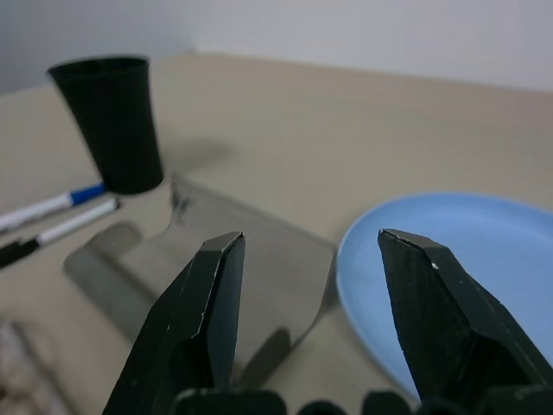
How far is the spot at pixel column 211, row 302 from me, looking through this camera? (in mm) It's roughly 68 mm from the lens.
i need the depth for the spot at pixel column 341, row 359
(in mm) It's 180 mm away.
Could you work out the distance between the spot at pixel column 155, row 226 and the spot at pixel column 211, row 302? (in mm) I get 225 mm.
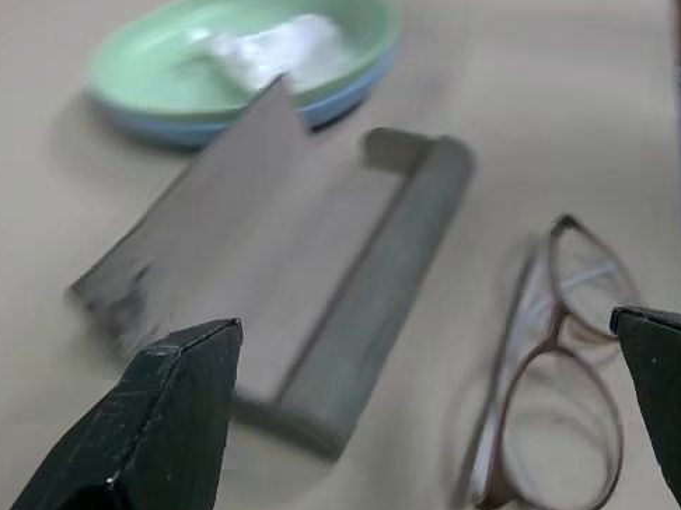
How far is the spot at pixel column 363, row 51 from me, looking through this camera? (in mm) It's roughly 324 mm from the lens.
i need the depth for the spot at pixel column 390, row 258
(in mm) It's 188 mm away.
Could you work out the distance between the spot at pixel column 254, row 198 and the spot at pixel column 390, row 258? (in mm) I get 79 mm.
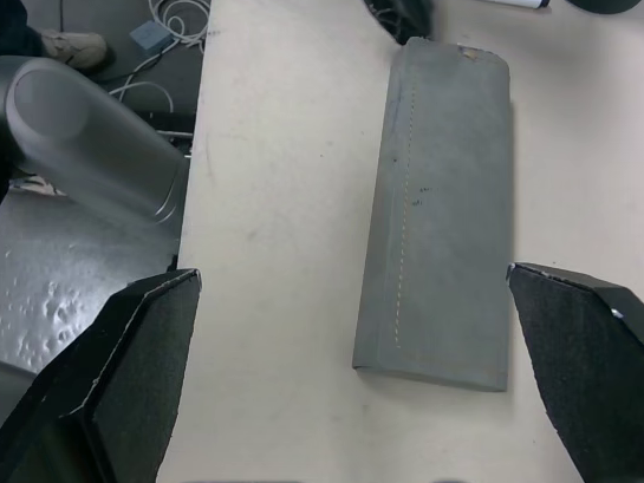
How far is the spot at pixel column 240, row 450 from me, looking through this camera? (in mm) It's roughly 183 mm from the lens.
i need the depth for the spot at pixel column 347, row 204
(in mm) It's 221 mm away.
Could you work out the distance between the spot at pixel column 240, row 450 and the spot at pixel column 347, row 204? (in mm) I get 115 mm.
